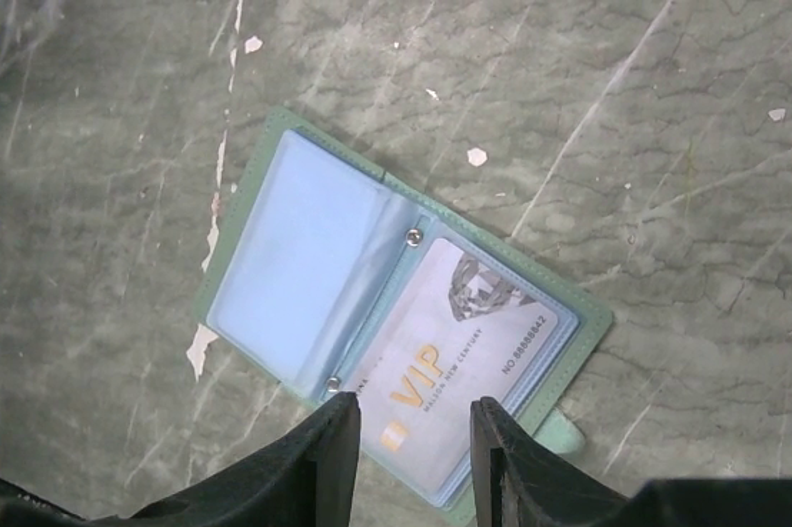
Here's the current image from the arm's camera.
Please estimate the fingertips' distance from the pale VIP card. Give it in metres.
0.06m.
